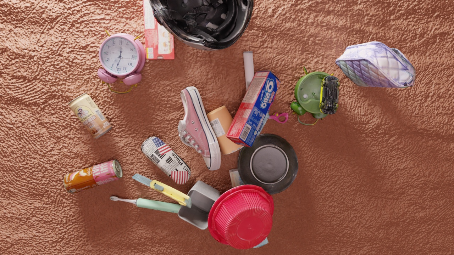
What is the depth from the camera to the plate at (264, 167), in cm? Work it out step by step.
Edge pixels: (237, 163), (298, 163)
True size across the line of sight ≈ 17.5 cm
Size in the image = 298 - 237 = 61 px
Focal length ≈ 330 px
Distance from the camera = focal length × true size / size in the image = 330 × 17.5 / 61 = 94.7 cm
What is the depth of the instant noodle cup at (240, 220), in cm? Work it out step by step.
Edge pixels: (208, 216), (272, 216)
True size across the line of sight ≈ 17.1 cm
Size in the image = 272 - 208 = 64 px
Distance from the camera = focal length × true size / size in the image = 330 × 17.1 / 64 = 88.2 cm
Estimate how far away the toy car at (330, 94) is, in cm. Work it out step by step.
Edge pixels: (330, 75), (328, 114)
True size across the line of sight ≈ 10.6 cm
Size in the image = √((330 - 328)² + (114 - 75)²) = 39 px
Distance from the camera = focal length × true size / size in the image = 330 × 10.6 / 39 = 89.7 cm
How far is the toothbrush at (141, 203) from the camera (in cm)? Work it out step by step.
Edge pixels: (109, 197), (179, 209)
True size across the line of sight ≈ 20.8 cm
Size in the image = √((179 - 109)² + (209 - 197)²) = 71 px
Distance from the camera = focal length × true size / size in the image = 330 × 20.8 / 71 = 96.7 cm
